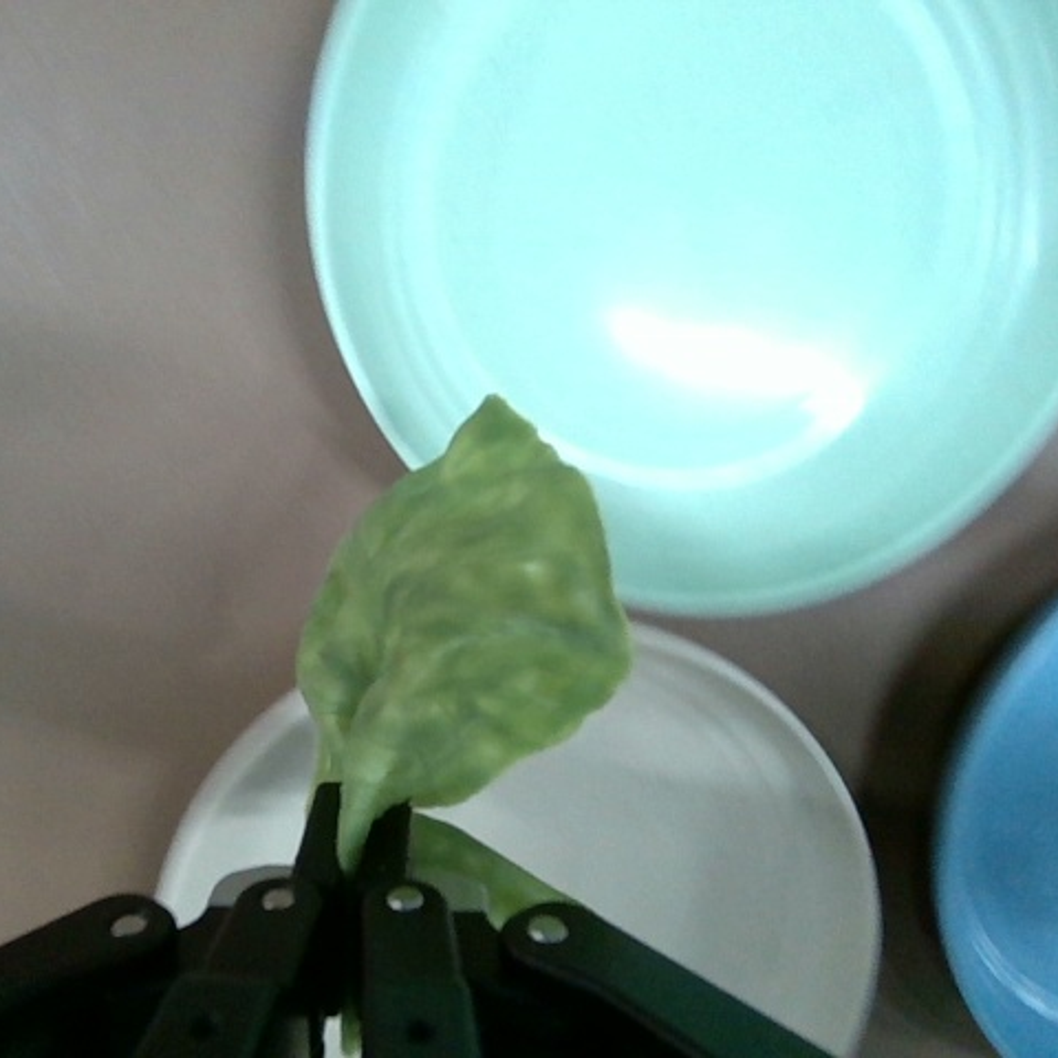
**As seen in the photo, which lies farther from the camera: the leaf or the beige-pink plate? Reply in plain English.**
Ranking the leaf and the beige-pink plate by depth, the farther comes out as the beige-pink plate.

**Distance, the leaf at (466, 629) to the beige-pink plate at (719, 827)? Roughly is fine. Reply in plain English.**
The real-world distance between the leaf and the beige-pink plate is approximately 6 in.

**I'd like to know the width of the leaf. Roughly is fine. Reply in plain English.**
Measured across, the leaf comes to 3 in.

